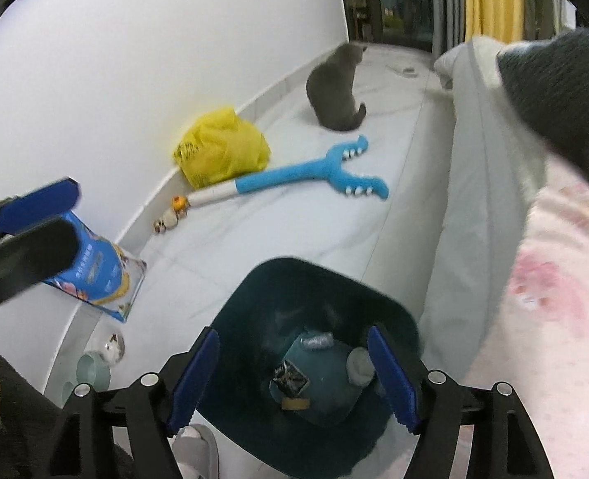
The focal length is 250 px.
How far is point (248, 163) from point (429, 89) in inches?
43.22

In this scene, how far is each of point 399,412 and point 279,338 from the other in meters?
0.426

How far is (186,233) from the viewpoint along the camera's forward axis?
76.9cm

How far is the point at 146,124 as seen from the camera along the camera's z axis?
2.170 ft

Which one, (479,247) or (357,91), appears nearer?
(479,247)

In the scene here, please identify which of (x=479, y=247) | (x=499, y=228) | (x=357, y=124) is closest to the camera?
(x=499, y=228)

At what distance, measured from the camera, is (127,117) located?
0.591m

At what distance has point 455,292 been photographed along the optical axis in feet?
0.653

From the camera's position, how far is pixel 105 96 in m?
0.494

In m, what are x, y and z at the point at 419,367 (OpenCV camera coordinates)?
(0.046, 0.046, 0.076)

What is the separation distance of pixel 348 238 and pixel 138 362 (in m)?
0.675

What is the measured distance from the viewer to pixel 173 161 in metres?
0.810

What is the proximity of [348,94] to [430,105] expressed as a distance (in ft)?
1.525

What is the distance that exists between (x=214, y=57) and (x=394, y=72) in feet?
3.601

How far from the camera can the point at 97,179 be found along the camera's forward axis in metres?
0.577

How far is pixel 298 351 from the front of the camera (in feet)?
1.639

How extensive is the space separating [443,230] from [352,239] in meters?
0.291

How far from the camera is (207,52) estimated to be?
0.725m

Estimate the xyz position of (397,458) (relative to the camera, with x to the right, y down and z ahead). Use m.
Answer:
(0.072, 0.146, 0.113)

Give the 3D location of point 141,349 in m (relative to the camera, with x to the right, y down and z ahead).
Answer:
(-0.433, 0.300, 0.570)

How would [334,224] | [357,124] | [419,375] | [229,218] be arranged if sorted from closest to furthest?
[419,375], [334,224], [229,218], [357,124]

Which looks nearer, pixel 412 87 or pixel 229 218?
pixel 229 218
